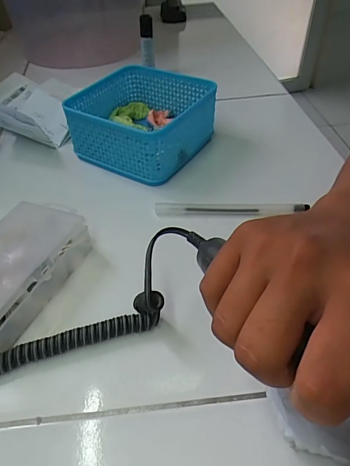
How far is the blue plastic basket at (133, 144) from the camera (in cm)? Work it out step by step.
Opposite edges: (62, 107), (216, 107)
Actual size ≈ 17.6 cm
Size in the image = 216 − 62 = 154 px
Focal length ≈ 370 px
Distance from the camera = focal length × actual size / size in the image = 370 × 17.6 / 154 = 42.3 cm
